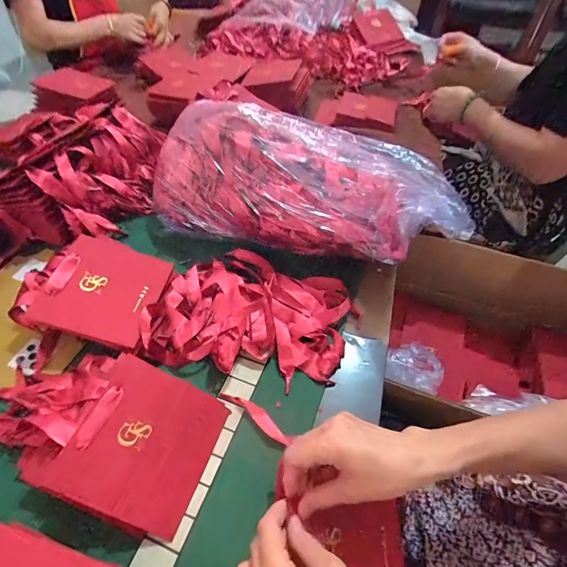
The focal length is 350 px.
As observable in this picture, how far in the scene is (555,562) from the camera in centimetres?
36.6

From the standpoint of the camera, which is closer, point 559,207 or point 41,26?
point 559,207

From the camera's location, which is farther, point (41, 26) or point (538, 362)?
point (41, 26)

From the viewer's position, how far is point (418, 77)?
0.966 m

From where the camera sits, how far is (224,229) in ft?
1.854

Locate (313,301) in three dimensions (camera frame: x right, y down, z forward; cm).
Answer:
(4.4, 2.7, 51.2)

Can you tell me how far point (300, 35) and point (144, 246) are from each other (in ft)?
2.975

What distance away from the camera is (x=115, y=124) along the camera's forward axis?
2.105ft

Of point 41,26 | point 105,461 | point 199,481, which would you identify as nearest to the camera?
point 105,461

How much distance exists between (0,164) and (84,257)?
494 millimetres

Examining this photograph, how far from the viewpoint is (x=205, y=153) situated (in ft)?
1.681

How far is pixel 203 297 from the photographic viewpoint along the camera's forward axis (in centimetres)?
52.0

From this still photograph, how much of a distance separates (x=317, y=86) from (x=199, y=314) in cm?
87.2

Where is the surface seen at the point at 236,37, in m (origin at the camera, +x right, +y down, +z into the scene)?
(-0.151, -0.788, 1.133)

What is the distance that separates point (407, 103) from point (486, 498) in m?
0.863

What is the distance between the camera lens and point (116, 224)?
0.616m

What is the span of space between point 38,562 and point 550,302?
37.58 inches

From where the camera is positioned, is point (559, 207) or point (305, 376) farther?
point (559, 207)

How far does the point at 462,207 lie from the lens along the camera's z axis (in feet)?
1.677

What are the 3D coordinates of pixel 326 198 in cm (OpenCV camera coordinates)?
(5.9, -11.7, 48.4)

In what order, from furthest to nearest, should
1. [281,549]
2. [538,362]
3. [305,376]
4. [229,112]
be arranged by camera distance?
[538,362]
[229,112]
[305,376]
[281,549]

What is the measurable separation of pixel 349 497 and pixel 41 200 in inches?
22.88

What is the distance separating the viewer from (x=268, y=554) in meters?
0.276
